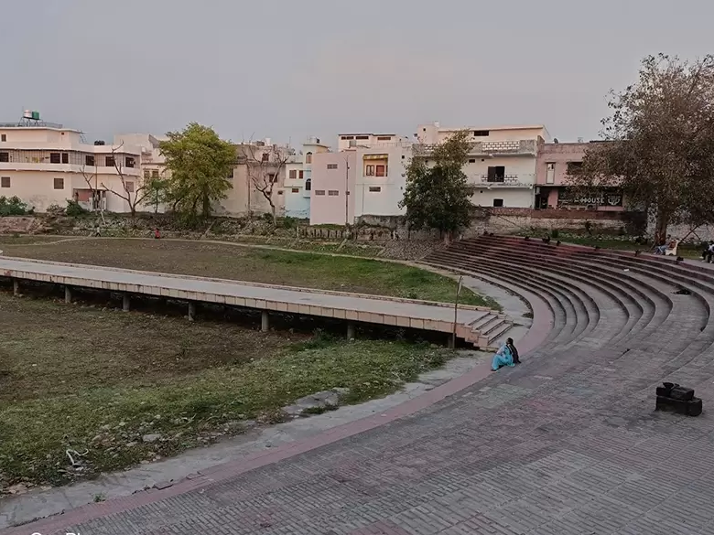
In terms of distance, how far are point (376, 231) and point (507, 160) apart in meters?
10.1

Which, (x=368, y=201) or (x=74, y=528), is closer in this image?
(x=74, y=528)

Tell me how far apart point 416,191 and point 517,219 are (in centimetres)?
707

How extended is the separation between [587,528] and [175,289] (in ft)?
56.2

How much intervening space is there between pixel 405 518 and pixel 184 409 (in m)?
5.49

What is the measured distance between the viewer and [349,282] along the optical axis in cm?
2712

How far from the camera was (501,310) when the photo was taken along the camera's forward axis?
1930cm

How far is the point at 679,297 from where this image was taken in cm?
1638

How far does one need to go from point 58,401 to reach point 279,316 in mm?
9000

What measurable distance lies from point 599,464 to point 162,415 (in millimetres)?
6611

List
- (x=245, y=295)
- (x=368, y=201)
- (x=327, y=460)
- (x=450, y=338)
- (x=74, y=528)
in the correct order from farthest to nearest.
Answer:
(x=368, y=201), (x=245, y=295), (x=450, y=338), (x=327, y=460), (x=74, y=528)

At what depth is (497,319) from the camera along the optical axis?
17.1 meters

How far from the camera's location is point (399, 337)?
16.6 metres

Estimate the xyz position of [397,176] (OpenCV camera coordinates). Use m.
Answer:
(2.87, -6.40, 42.77)

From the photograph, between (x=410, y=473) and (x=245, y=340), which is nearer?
(x=410, y=473)

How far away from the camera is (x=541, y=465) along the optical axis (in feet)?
22.4

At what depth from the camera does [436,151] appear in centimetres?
3554

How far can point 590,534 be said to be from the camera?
529cm

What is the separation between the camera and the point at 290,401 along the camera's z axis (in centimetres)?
1067

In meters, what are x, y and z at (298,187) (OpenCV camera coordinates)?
(-4.77, -6.53, 49.59)

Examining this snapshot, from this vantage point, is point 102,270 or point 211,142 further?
point 211,142

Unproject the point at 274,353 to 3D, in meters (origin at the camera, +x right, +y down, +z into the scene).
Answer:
(-2.17, 2.25, 15.84)

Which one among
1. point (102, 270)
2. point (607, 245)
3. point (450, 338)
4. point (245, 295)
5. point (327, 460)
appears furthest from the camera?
point (607, 245)
